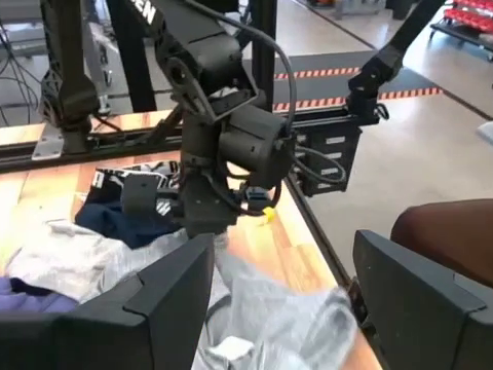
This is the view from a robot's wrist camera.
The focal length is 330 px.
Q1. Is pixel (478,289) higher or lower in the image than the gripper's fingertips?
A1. lower

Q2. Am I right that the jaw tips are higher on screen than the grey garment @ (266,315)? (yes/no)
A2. yes

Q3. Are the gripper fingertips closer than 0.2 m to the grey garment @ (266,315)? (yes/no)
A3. no

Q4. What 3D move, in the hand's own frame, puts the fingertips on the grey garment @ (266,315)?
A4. left 0.001 m, down 0.242 m, forward 0.250 m

